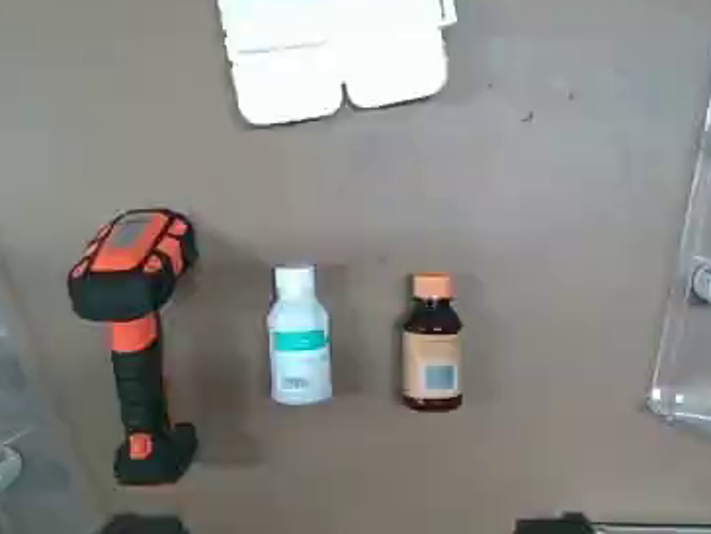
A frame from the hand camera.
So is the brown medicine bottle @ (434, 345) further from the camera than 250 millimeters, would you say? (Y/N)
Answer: Y.
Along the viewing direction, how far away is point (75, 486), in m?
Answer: 0.622 meters.
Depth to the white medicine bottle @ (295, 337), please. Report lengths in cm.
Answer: 54.7 centimeters.
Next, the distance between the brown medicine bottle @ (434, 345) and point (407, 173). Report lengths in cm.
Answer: 13.1 centimeters.
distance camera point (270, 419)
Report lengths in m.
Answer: 0.602 meters.
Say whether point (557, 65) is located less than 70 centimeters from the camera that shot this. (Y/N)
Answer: Y.
